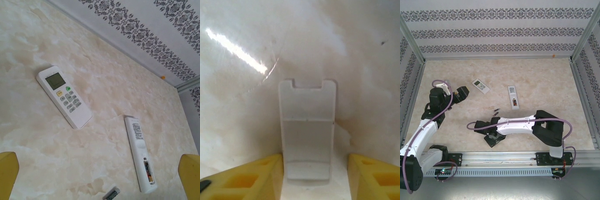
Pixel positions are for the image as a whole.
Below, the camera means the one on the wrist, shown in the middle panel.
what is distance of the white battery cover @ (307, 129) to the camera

3.3 inches

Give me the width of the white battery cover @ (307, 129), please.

1.0 inches

